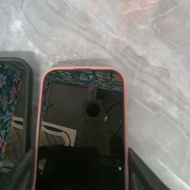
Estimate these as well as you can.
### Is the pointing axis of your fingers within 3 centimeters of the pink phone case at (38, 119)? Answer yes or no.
no

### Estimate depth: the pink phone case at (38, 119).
Roughly 9.4 centimeters.

